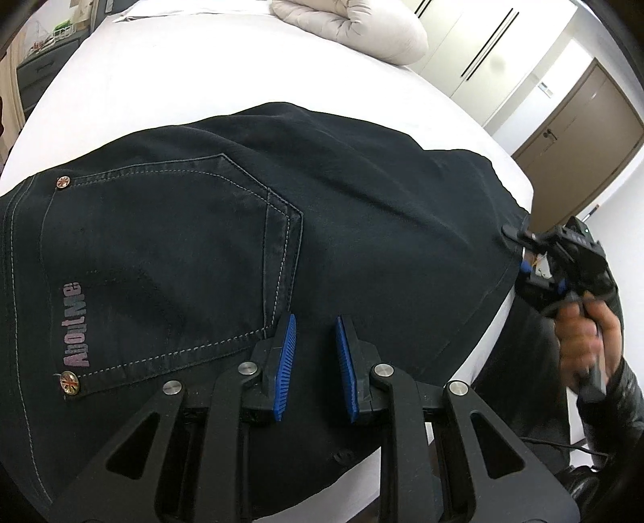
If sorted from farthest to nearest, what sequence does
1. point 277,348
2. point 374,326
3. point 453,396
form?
point 374,326 → point 277,348 → point 453,396

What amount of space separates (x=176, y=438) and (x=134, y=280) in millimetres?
91

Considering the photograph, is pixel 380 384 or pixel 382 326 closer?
pixel 380 384

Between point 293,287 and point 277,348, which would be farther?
point 293,287

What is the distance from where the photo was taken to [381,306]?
0.151 m

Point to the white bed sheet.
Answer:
(160, 72)

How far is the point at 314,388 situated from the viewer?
0.113m

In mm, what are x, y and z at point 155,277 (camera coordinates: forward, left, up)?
(111, 84, -5)

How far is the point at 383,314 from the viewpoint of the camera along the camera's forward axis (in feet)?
0.488

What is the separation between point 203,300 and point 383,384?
9.5cm

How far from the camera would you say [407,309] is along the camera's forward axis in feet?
0.507

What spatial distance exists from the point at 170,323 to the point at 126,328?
0.027 meters

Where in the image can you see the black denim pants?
(322, 225)

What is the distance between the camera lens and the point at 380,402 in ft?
0.231

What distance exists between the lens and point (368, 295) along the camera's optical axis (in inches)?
5.98

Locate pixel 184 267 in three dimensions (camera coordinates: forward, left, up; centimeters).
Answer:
(12.1, 6.9, 0.0)

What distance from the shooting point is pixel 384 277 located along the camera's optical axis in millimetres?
159

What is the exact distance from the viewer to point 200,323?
115 millimetres

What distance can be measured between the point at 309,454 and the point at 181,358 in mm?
78
